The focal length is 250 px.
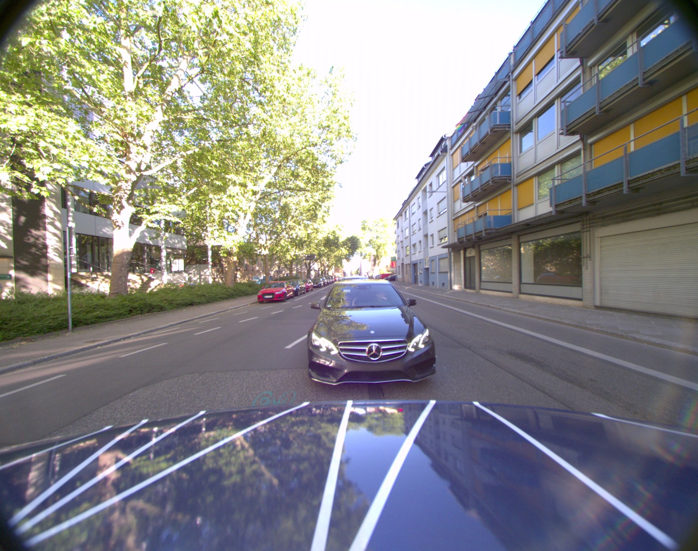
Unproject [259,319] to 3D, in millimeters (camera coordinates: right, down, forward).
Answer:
(-3794, 1731, 10289)

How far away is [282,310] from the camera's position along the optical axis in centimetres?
1267

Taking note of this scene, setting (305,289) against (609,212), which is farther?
(305,289)

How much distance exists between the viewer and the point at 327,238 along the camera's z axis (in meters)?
37.2

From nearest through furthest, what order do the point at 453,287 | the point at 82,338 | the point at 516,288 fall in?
1. the point at 82,338
2. the point at 516,288
3. the point at 453,287

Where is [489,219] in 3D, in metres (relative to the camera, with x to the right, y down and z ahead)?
(7.40, -3.12, 13.04)

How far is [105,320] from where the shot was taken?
28.6 feet

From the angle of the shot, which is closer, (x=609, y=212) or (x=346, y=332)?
(x=346, y=332)

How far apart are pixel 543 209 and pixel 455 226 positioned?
9596mm

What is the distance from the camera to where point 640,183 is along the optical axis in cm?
619

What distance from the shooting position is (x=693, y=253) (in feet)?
20.7

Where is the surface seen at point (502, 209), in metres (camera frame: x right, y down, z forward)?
(8.78, -3.97, 14.11)

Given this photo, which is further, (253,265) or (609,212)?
(253,265)

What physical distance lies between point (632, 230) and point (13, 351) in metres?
17.6

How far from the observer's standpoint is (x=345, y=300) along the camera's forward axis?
4.99 meters

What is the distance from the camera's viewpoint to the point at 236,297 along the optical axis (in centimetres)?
1817

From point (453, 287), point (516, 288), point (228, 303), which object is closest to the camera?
point (516, 288)

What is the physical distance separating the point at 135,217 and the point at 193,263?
39.7m

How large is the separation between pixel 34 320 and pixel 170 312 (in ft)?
15.6

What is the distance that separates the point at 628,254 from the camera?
7771mm

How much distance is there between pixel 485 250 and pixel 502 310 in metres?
6.76

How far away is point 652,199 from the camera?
7.01 meters

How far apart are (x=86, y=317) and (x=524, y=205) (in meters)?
18.8
